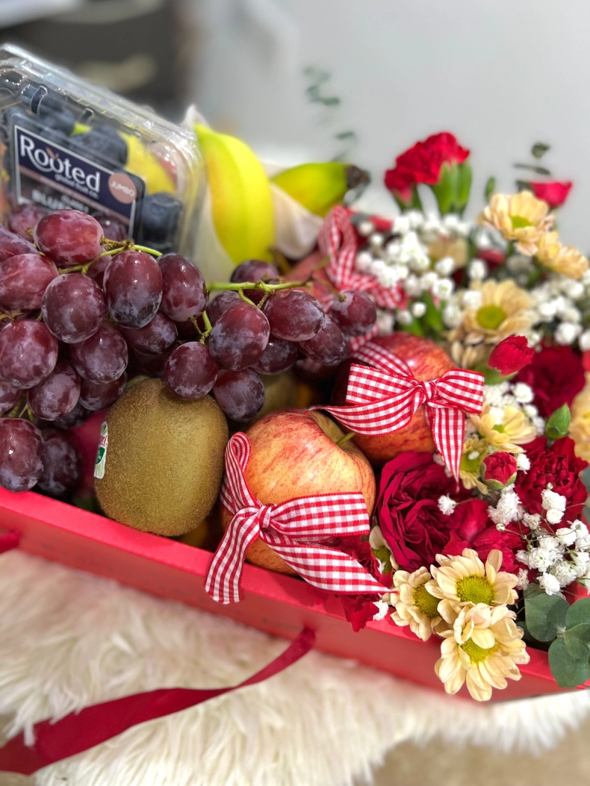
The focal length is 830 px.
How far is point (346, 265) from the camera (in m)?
0.503
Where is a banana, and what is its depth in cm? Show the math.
Pixel: (237, 196)
Edges: (210, 128), (257, 259)
Apparent span = √((257 − 210)² + (259 − 128)²) = 139 px
Physical span ≈ 8.6 cm
Depth = focal length × physical span ÷ apparent span = 830 × 8.6 ÷ 139 = 51.4 cm
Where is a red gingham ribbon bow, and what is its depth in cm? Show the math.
Pixel: (288, 533)
Edges: (222, 502), (382, 586)
Apparent span = √((382 − 222)² + (586 − 502)²) = 181 px
Physical span ≈ 8.5 cm
Depth = focal length × physical span ÷ apparent span = 830 × 8.5 ÷ 181 = 39.0 cm
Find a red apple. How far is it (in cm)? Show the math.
Pixel: (300, 467)
Edges: (246, 559), (336, 424)
Apparent span = √((336 − 246)² + (559 − 424)²) = 162 px
Physical span ≈ 7.9 cm
Depth = focal length × physical span ÷ apparent span = 830 × 7.9 ÷ 162 = 40.5 cm
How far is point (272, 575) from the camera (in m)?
0.415
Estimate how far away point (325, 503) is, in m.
0.386
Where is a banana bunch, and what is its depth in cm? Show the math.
Pixel: (261, 205)
Edges: (200, 219), (367, 180)
Apparent span = √((367 − 200)² + (219 − 180)²) = 171 px
Physical span ≈ 10.9 cm
Depth = focal length × physical span ÷ apparent span = 830 × 10.9 ÷ 171 = 52.9 cm
